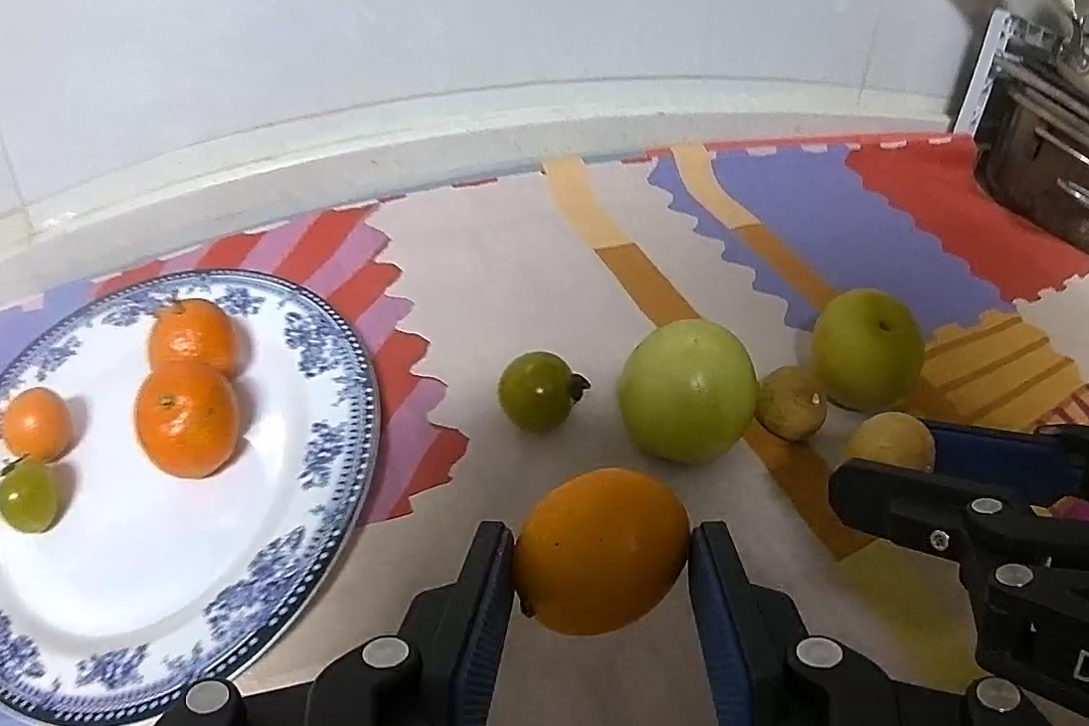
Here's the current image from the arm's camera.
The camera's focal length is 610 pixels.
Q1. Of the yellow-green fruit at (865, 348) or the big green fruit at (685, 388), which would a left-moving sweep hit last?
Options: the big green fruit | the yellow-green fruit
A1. the big green fruit

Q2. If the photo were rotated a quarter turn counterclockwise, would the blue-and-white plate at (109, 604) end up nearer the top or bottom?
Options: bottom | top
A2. bottom

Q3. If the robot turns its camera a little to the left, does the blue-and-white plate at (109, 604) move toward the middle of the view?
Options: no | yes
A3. yes

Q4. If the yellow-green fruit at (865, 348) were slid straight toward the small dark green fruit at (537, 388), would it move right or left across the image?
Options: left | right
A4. left

